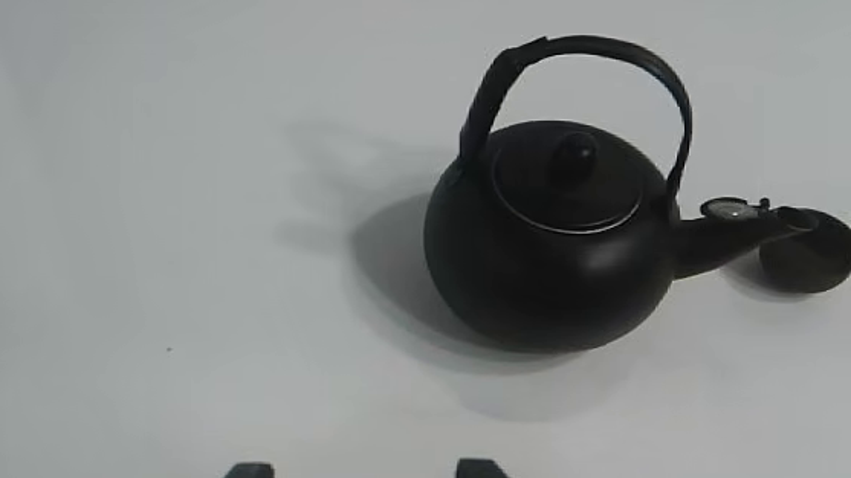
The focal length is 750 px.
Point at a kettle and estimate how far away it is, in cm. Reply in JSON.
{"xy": [556, 237], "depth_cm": 32.6}
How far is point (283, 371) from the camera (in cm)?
39.0
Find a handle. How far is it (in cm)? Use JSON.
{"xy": [509, 64], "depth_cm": 33.2}
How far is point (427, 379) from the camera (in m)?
0.387
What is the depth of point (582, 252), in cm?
32.5
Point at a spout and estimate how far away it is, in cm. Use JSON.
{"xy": [720, 243], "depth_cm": 34.6}
